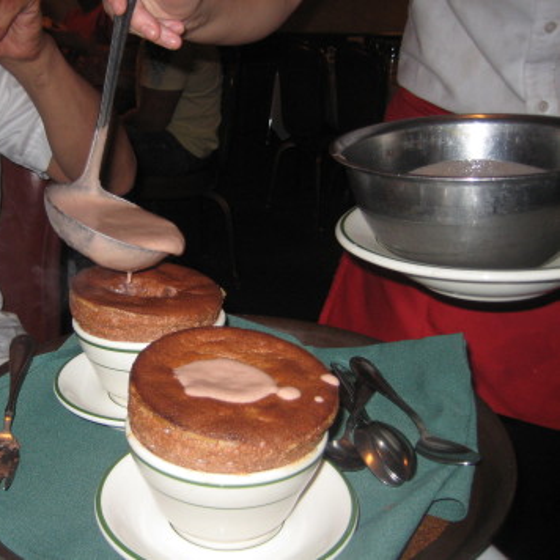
Which is closest to the camera between the spot at 76,99 and the silver spoon seen at 427,438?
Answer:
Of the spot at 76,99 and the silver spoon seen at 427,438, the camera is closer to the silver spoon seen at 427,438.
The spot at 356,290 closer than the spoon bowl seen at 386,452?
Answer:
Nope
Is the spot at 354,316 more in the foreground than the fork?
Answer:
Nope
Could you work out the distance between the fork seen at 5,439 and the silver spoon seen at 427,438 (m)?
Answer:
Between the fork seen at 5,439 and the silver spoon seen at 427,438, the distance is 0.351 m.
Depth reading at the spot at 400,318 (m)?
Answer:
The picture puts the spot at 400,318 at a depth of 1.309 m.
Please give distance of the white plate seen at 87,394 from the spoon bowl seen at 386,452. In m, please.
Answer:
The segment joining the white plate seen at 87,394 and the spoon bowl seen at 386,452 has a length of 0.273 m.
Depth to the white plate seen at 87,394, please. In m, please.
Answer:
The depth of the white plate seen at 87,394 is 0.977 m.
